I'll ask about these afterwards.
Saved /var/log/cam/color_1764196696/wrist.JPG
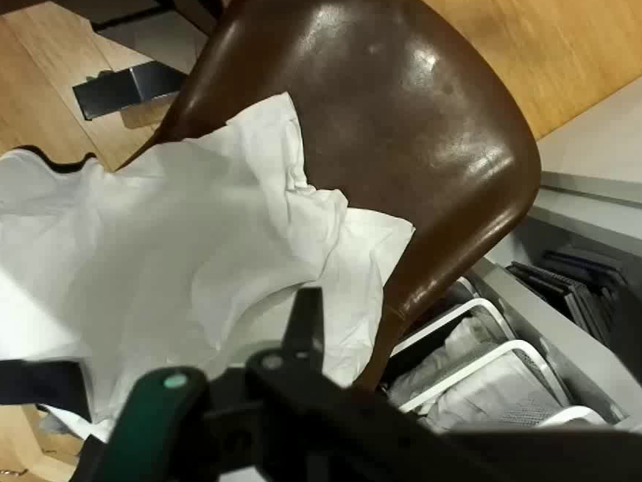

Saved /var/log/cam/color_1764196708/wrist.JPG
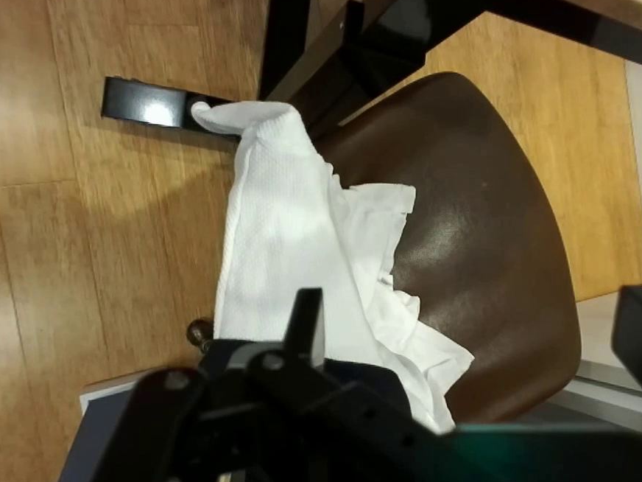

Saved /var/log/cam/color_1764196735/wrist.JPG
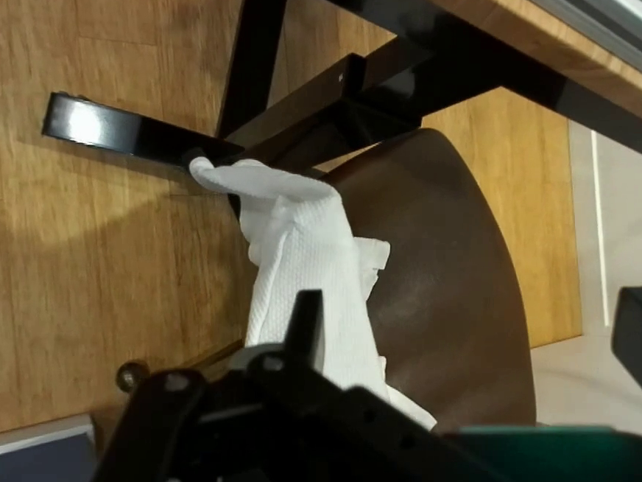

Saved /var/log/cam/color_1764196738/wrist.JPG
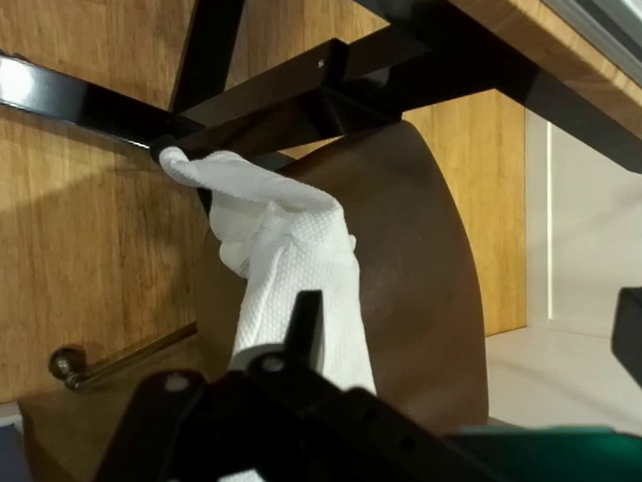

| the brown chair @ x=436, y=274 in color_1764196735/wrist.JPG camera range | 80.0 centimetres |
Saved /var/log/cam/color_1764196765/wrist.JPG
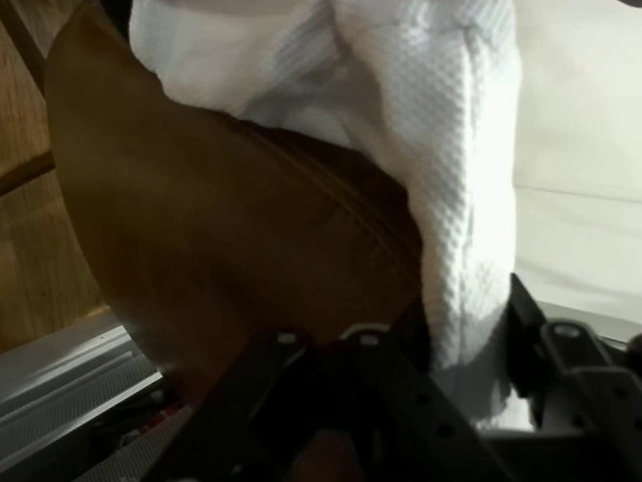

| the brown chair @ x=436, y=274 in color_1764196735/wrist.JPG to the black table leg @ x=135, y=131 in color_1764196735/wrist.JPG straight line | 56.7 centimetres |
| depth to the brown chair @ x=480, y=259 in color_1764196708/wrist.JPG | 82.2 centimetres |
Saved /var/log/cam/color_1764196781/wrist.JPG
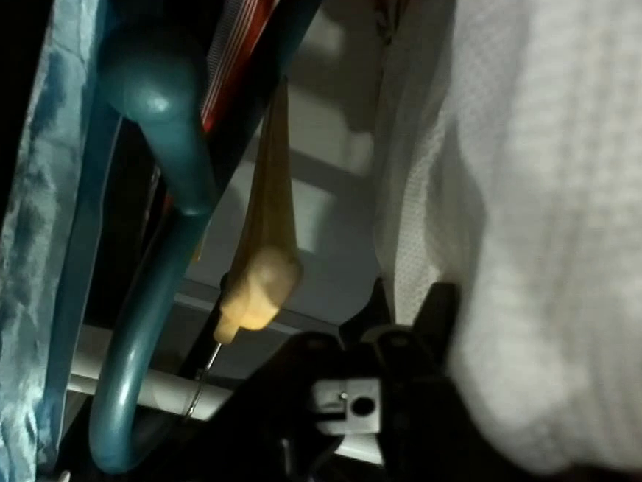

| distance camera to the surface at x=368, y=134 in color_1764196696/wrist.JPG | 82.9 centimetres |
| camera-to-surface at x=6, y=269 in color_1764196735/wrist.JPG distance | 96.4 centimetres |
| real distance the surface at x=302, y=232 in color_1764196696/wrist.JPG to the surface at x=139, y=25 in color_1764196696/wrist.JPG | 34.7 centimetres |
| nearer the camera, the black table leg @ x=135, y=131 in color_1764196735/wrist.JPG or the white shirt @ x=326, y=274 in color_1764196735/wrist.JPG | the white shirt |
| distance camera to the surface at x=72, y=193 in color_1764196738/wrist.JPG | 97.8 centimetres |
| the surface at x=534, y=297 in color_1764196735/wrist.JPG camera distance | 153.3 centimetres |
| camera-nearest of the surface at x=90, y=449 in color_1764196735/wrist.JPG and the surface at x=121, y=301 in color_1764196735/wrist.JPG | the surface at x=90, y=449 in color_1764196735/wrist.JPG |
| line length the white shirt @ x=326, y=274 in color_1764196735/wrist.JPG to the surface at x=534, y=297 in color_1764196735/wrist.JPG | 139.7 centimetres |
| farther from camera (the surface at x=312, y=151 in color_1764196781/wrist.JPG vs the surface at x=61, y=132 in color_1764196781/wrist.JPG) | the surface at x=312, y=151 in color_1764196781/wrist.JPG |
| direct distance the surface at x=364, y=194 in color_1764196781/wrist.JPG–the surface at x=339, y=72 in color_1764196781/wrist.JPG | 13.5 centimetres |
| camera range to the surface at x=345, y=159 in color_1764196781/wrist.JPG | 60.3 centimetres |
